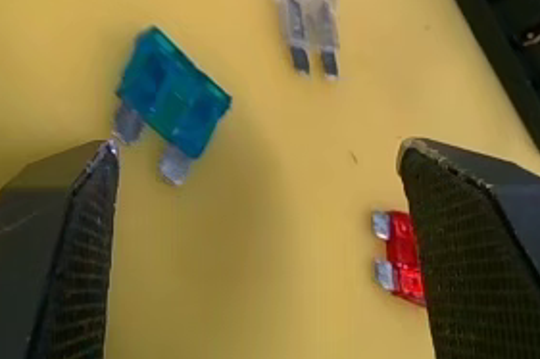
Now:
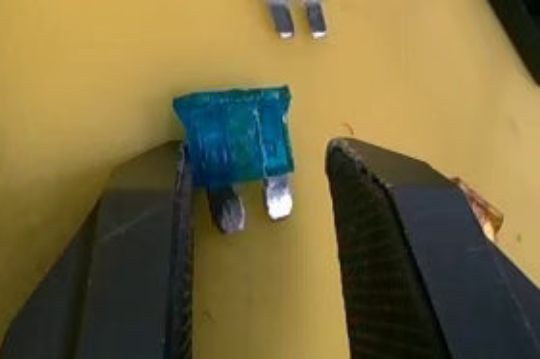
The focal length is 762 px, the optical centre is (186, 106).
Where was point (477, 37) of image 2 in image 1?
[483, 104]
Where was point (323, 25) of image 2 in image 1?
[336, 70]
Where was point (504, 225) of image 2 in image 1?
hidden
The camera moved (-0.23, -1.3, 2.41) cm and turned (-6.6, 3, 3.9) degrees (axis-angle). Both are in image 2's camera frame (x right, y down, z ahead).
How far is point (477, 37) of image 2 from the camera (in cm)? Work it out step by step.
Same point in image 1: (483, 104)
Lens distortion: small
Corrected for the turn = (483, 104) rotated by (6.6, -3, -3.9) degrees = (436, -2)
Disparity in x = 436 − 477 = -41 px
Pixels from centre = 436 − 186 = 250 px
Depth = (focal length × move right − pixels from centre × move ahead) / disparity = (762 × (-0.23) − 250 × 2.41) / (-41) = (-175.26 − 602.5) / (-41) = -777.76 / (-41) = 19.0 cm
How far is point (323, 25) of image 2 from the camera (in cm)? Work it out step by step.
Same point in image 1: (336, 70)
Lens distortion: small
Corrected for the turn = (336, 70) rotated by (6.6, -3, -3.9) degrees = (291, -27)
Disparity in y = -27 − 25 = -52 px
Pixels from centre = -27 − 106 = -133 px
Depth = (focal length × move down − pixels from centre × move ahead) / disparity = (762 × (-1.3) − (-133) × 2.41) / (-52) = (-990.6 − (-320.53)) / (-52) = -670.07 / (-52) = 12.9 cm
